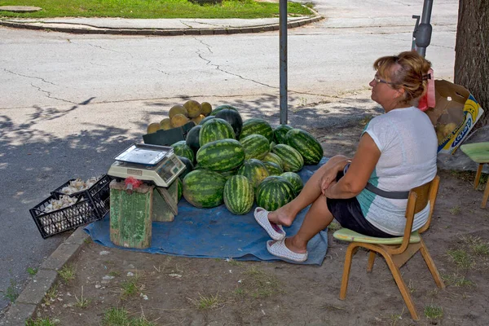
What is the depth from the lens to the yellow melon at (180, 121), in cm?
648.8
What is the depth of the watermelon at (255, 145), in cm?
568.8
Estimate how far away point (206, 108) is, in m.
6.883
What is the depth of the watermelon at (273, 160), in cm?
572.7
